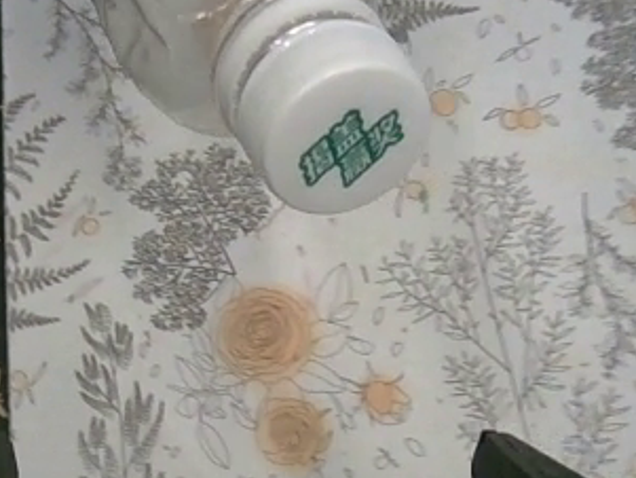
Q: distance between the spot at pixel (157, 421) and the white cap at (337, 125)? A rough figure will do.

22 centimeters

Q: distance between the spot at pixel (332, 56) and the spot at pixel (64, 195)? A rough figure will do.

26 centimeters

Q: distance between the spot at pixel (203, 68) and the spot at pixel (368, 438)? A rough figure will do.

20 centimeters

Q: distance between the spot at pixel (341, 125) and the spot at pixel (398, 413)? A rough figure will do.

21 centimeters

